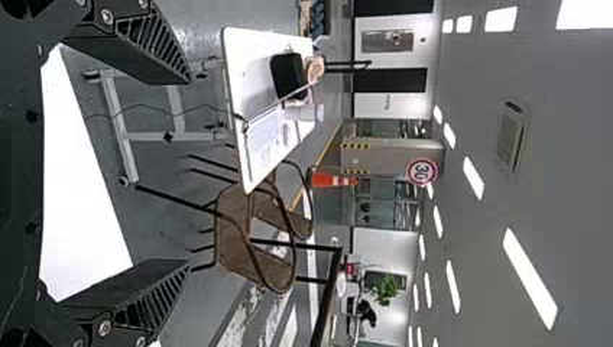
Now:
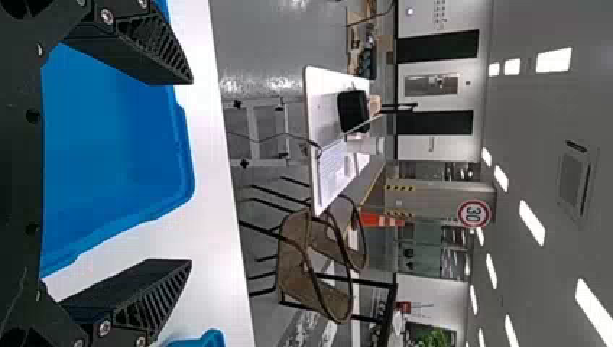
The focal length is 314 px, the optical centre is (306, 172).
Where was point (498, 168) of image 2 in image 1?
[447, 125]
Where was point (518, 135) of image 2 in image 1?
[466, 93]
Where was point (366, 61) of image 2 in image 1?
[319, 15]
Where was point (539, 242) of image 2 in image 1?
[478, 196]
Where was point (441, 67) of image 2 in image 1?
[398, 22]
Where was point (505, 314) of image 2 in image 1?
[447, 260]
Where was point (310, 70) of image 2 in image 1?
[229, 32]
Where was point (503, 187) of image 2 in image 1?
[451, 144]
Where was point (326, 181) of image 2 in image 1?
[257, 154]
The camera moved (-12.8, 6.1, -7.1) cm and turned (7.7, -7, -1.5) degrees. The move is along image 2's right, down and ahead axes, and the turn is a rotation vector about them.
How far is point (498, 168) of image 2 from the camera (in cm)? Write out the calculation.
Same point in image 1: (447, 125)
Lens distortion: small
With the camera's turn undone = (447, 125) rotated by (-7.7, 7, 1.5) degrees = (495, 170)
Shift in x = 495 - 498 = -3 px, too small to triangulate
Depth by eye ≈ 731.0 cm
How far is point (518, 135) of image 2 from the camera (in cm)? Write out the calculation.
Same point in image 1: (466, 93)
Lens distortion: small
With the camera's turn undone = (466, 93) rotated by (-7.7, 7, 1.5) degrees = (515, 137)
Shift in x = 515 - 518 = -3 px, too small to triangulate
Depth by eye ≈ 581.3 cm
